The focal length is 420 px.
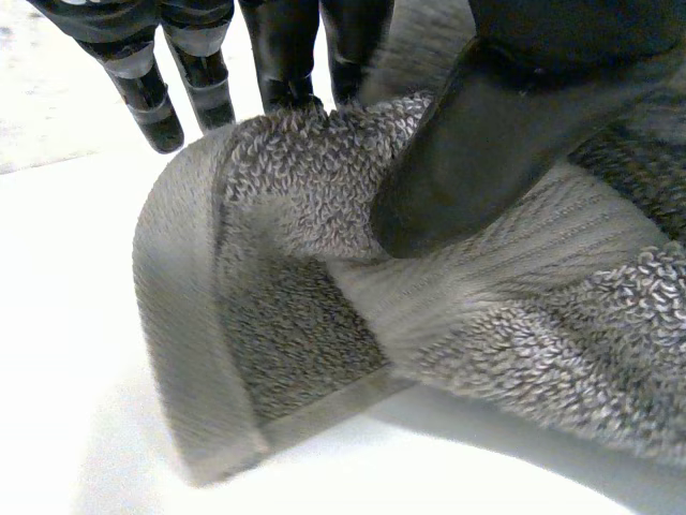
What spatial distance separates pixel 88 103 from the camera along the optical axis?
557 millimetres

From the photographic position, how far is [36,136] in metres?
0.520

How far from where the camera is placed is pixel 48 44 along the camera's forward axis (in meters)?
0.510

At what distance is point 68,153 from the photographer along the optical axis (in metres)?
0.552

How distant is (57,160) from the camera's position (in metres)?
0.543

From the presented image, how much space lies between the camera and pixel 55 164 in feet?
1.718

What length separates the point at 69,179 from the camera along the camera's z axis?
45.4 centimetres
